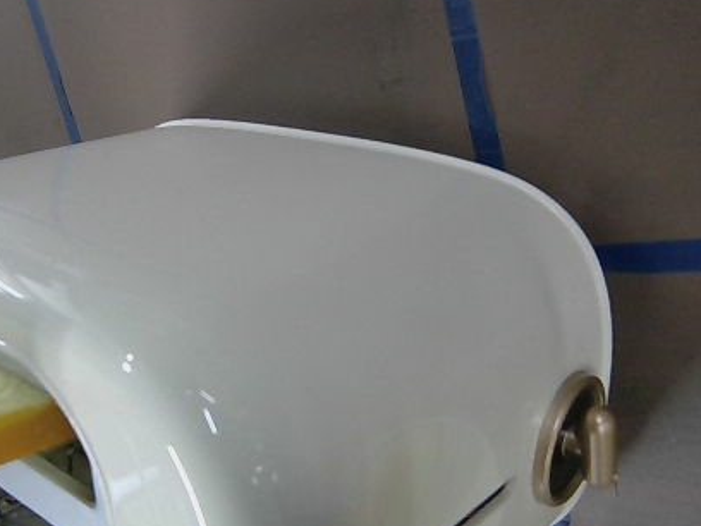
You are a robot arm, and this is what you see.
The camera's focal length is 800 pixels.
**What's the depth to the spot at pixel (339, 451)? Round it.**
Its depth is about 6 inches.

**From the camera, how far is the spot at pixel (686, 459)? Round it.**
Its depth is about 10 inches.

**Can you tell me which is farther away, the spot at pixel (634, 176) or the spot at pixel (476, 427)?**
The more distant is the spot at pixel (634, 176).

